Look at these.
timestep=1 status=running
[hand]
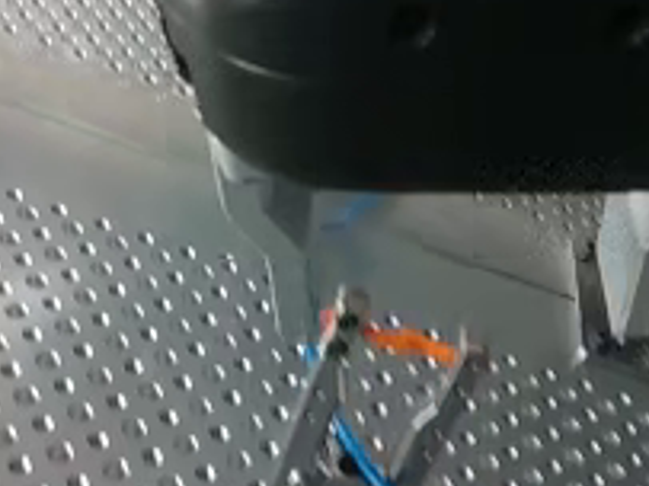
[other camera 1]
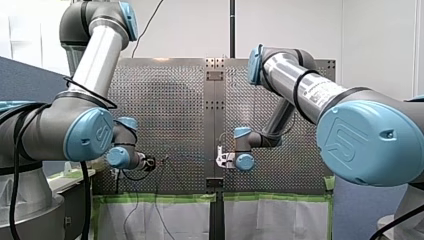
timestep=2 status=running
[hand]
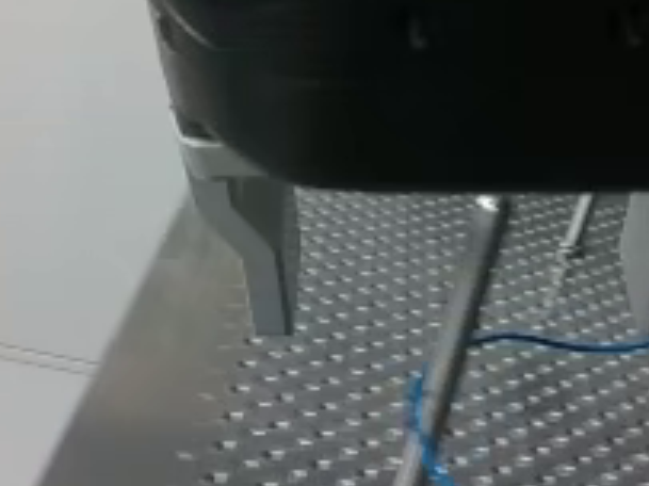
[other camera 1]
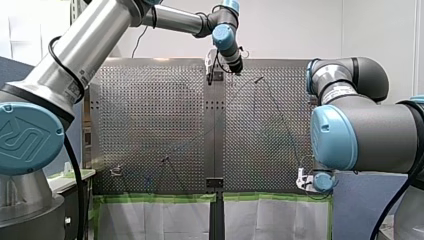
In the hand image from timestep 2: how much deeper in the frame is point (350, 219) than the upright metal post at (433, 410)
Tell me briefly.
by 296 mm
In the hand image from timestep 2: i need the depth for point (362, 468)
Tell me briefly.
407 mm, roughly.
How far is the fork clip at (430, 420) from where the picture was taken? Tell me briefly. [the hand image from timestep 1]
Around 199 mm.
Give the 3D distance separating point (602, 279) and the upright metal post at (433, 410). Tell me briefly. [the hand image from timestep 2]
roughly 325 mm
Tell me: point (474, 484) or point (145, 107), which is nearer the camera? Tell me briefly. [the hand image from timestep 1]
Point (474, 484) is nearer.
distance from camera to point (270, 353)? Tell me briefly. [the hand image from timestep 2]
Point (270, 353) sits about 470 mm away.
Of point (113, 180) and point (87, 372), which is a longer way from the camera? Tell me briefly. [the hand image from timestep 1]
It's point (113, 180).
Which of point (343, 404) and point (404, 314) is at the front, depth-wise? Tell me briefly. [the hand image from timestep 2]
Point (343, 404) sits closer.
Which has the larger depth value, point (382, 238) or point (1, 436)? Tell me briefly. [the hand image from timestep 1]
I think point (382, 238).
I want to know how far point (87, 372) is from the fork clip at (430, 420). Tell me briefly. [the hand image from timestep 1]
The distance is about 214 mm.
